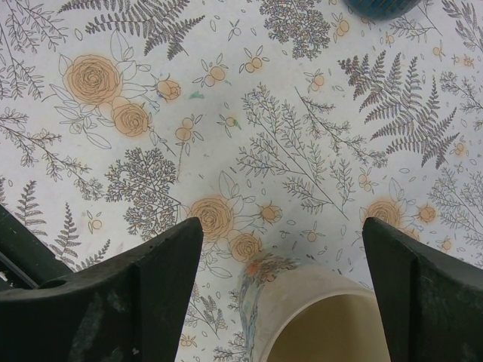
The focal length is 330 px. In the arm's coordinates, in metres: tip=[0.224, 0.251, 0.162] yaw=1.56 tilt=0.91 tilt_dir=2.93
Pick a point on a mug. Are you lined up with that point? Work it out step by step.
Mug: pixel (311, 320)
Where the gripper would land if it went straight down: (241, 206)
Error right in the picture ~ 0.061 m
Error up in the picture ~ -0.105 m
Picture right, in the arm's axes = (cos(yaw), sin(yaw)) = (cos(1.56), sin(1.56)) = (0.011, 1.000)
Picture up, in the arm's axes = (-sin(yaw), cos(yaw)) = (-1.000, 0.011)
Move = error right * picture right + error up * picture up = 0.061 * (0.011, 1.000) + (-0.105) * (-1.000, 0.011) = (0.106, 0.060) m
New position = tip + move = (0.224, 0.251) + (0.106, 0.060) = (0.330, 0.311) m
Distance to move = sqrt(0.106**2 + 0.060**2) = 0.122 m
Lined up (within 0.02 m)? 0.122 >= 0.02, so no
